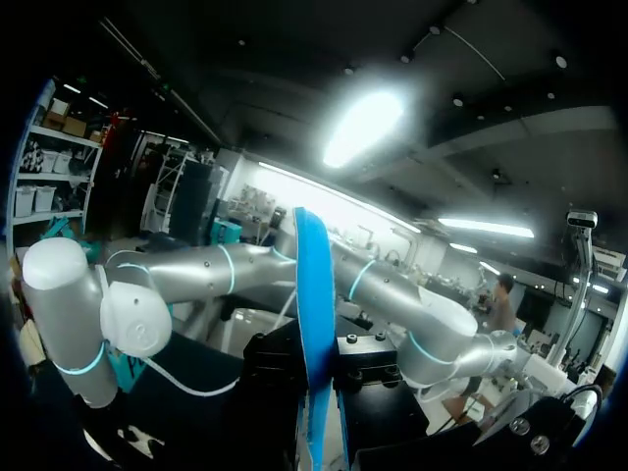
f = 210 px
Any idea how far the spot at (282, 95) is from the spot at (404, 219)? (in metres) 4.33
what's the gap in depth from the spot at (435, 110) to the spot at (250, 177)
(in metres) 3.72
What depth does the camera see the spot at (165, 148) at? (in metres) 3.20
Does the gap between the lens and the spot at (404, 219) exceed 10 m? no
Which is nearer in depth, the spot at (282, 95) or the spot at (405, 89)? spot at (405, 89)
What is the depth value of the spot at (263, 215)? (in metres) 5.86
